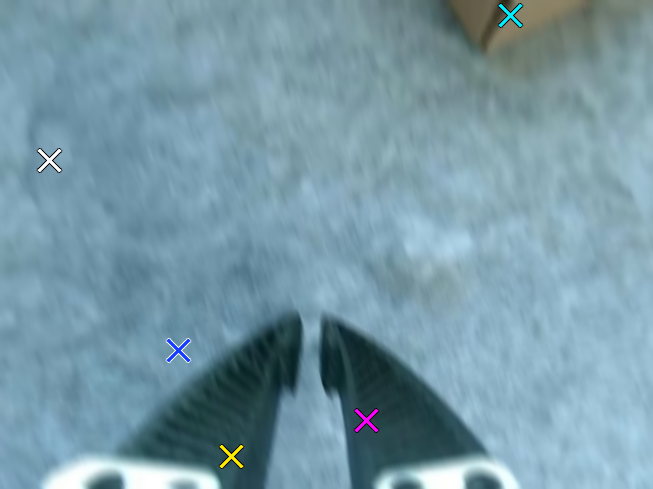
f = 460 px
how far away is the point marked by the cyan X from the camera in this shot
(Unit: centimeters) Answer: 13.6
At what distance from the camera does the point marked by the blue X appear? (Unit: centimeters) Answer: 14.5
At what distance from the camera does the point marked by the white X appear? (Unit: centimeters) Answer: 15.6
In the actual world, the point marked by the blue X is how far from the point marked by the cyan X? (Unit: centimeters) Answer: 14.3
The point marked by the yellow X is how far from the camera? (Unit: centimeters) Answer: 8.0
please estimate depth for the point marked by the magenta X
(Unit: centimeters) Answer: 9.0
